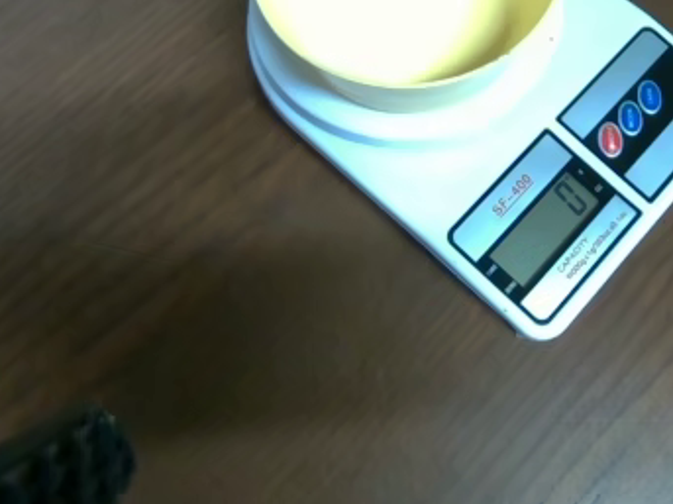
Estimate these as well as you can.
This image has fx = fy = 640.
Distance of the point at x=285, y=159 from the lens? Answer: Roughly 30.1 cm from the viewpoint.
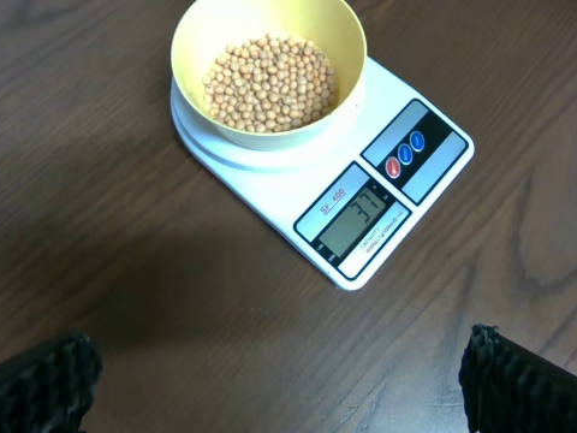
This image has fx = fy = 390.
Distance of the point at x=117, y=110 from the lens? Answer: Roughly 31.5 cm from the viewpoint.
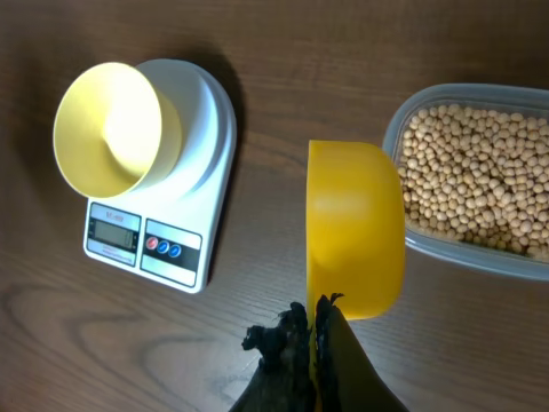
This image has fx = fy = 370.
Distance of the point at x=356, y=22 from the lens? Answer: Roughly 33.8 cm from the viewpoint.
